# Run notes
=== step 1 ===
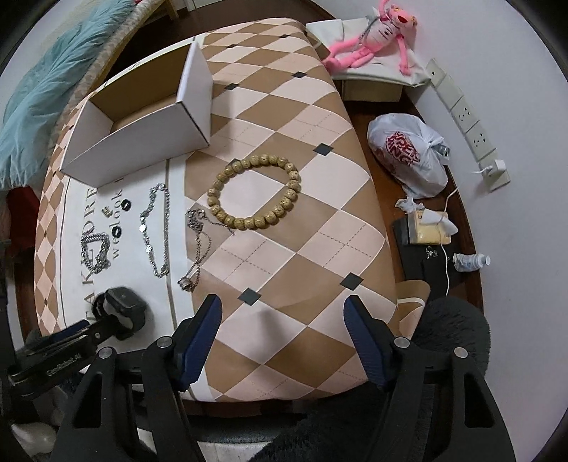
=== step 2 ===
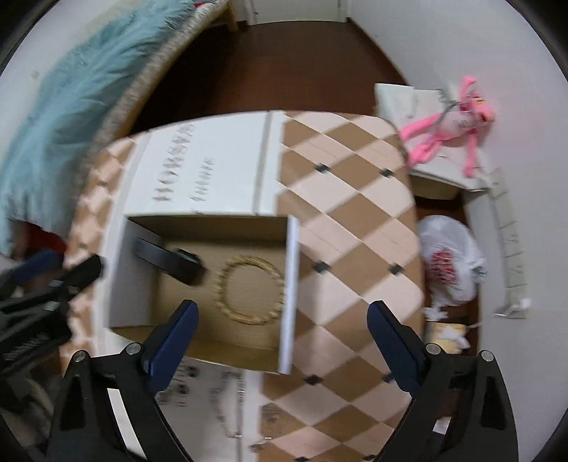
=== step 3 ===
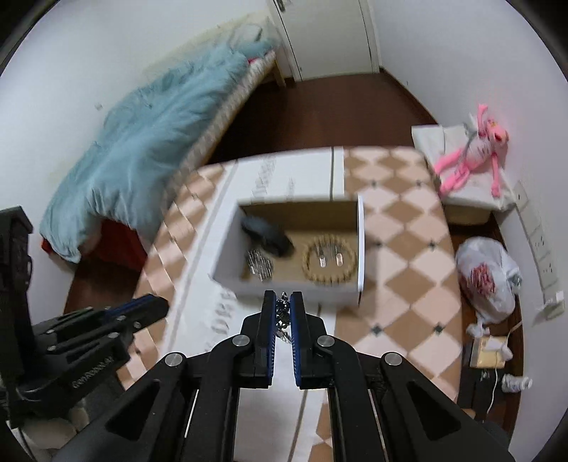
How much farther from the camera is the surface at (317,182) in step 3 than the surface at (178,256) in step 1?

20.1 cm

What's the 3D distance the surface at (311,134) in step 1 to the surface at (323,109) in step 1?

roughly 3.8 cm

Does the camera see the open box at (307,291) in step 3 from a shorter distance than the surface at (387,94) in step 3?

yep

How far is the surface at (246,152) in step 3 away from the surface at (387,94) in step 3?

roughly 126.6 cm

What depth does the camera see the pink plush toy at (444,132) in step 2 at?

roughly 48.4 cm

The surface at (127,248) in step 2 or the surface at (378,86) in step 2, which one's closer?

the surface at (127,248) in step 2

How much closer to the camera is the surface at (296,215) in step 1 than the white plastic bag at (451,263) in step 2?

26.1 cm

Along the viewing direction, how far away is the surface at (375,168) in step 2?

roughly 24.7 cm

